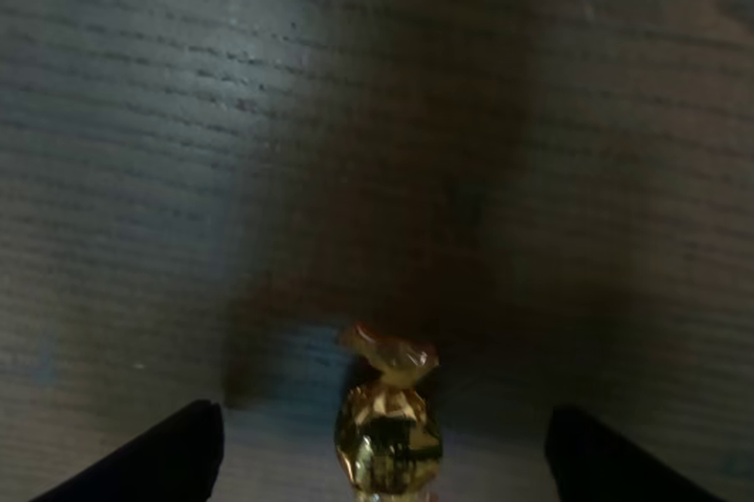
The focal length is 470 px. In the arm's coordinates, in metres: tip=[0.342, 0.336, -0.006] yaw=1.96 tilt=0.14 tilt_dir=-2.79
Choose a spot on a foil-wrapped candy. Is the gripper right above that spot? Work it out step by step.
Foil-wrapped candy: pixel (386, 427)
Spot straight below the gripper: (392, 404)
Gap right in the image ≈ -0.001 m
Gap up in the image ≈ 0.001 m
Image right, in the arm's axes = (cos(yaw), sin(yaw)) = (cos(1.96), sin(1.96)) = (-0.379, 0.925)
Image up, in the arm's axes = (-sin(yaw), cos(yaw)) = (-0.925, -0.379)
Move = gap right × image right + gap up × image up = -0.001 × (-0.379, 0.925) + 0.001 × (-0.925, -0.379) = (-0.001, -0.001) m
Target = tip + move = (0.342, 0.336) + (-0.001, -0.001) = (0.341, 0.335) m
Length of the move = √((-0.001)² + (-0.001)²) = 0.001 m
Lined up (within 0.02 m)? 0.001 < 0.02, so yes
